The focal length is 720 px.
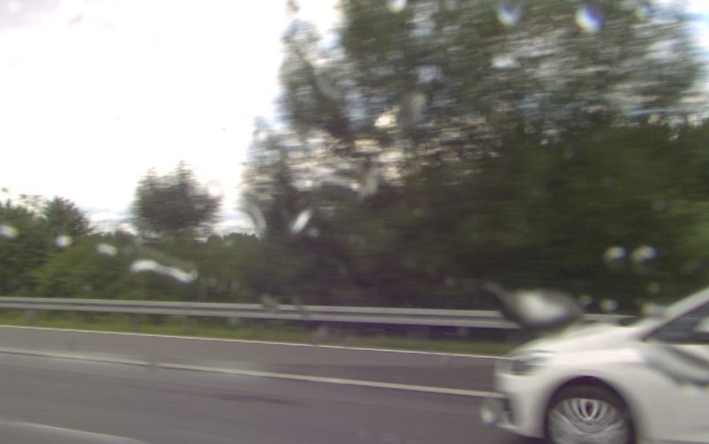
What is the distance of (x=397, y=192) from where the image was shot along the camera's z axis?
61.3ft

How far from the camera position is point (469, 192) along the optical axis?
618 inches

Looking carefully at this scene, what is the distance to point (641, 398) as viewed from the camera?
5349 mm

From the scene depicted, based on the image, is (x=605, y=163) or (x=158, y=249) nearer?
(x=605, y=163)

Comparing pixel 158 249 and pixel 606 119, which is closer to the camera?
pixel 606 119

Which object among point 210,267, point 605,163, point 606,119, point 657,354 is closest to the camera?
point 657,354

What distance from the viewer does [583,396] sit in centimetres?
564

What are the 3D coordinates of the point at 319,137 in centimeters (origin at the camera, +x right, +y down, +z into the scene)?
(-102, -227, 2041)

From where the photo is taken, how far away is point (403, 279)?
56.1 feet

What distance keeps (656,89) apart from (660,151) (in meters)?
1.32

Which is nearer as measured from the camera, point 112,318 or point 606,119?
point 606,119

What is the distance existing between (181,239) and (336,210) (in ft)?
28.6

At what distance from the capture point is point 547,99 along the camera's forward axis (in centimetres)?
1764

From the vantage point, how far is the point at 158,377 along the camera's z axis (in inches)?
385

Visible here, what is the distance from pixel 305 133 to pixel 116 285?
30.2 ft

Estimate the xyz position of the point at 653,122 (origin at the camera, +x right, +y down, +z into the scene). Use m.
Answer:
(7.02, -2.23, 17.75)

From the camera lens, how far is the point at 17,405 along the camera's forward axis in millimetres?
7653

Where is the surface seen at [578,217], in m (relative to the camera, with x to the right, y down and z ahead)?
(4.78, -0.07, 15.89)

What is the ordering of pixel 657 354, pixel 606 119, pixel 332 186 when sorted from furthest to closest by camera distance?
1. pixel 606 119
2. pixel 332 186
3. pixel 657 354

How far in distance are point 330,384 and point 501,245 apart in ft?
25.3

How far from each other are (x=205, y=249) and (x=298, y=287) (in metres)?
5.04

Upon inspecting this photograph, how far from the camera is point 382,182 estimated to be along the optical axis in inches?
785

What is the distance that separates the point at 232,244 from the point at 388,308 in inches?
272
